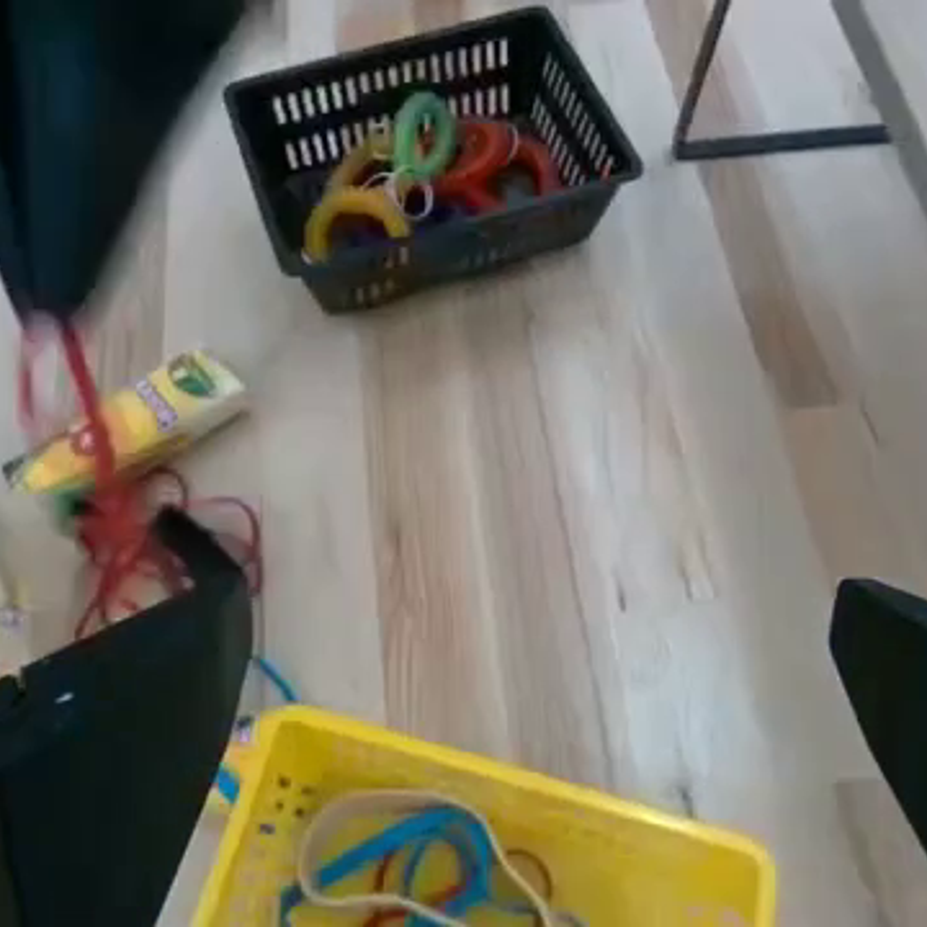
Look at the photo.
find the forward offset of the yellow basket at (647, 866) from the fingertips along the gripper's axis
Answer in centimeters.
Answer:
Around 10.9 cm to go.
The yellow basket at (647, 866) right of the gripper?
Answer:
yes
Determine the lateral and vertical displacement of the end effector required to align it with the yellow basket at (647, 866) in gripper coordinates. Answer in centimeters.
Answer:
The gripper should go 4.7 cm right and 15.8 cm down.
